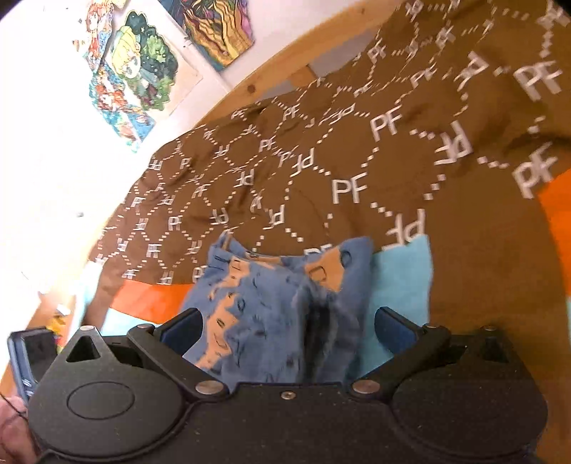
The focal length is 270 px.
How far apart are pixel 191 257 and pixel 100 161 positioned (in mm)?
1081

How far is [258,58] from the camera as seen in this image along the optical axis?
489 millimetres

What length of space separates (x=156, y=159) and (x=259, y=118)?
0.904 ft

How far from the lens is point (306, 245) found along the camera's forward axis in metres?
0.24

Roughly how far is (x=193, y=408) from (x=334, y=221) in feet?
0.62

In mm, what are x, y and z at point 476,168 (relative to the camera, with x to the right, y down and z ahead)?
(122, -51, 136)

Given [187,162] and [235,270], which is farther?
[187,162]

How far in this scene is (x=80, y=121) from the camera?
33.58 inches

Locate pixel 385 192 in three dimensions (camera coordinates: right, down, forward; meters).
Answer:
(0.075, -0.042, 0.195)

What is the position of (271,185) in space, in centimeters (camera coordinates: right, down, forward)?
(-2.2, -7.5, 31.9)

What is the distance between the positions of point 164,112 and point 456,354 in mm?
882

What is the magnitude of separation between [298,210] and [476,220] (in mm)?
168

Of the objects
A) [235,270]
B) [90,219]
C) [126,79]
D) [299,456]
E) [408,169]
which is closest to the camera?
[299,456]

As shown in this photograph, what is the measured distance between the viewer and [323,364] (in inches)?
4.78

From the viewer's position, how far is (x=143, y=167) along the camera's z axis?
0.93m

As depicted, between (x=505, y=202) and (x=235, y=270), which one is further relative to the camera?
(x=235, y=270)

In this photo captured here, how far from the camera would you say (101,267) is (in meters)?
0.45

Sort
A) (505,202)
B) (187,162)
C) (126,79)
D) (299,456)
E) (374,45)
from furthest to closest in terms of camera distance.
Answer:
(126,79) > (187,162) > (374,45) > (505,202) > (299,456)

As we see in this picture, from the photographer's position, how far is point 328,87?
38.9 cm

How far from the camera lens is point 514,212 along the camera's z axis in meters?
0.10

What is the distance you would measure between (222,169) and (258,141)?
82 millimetres

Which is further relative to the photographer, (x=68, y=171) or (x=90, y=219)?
(x=90, y=219)

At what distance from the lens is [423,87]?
18.3 cm
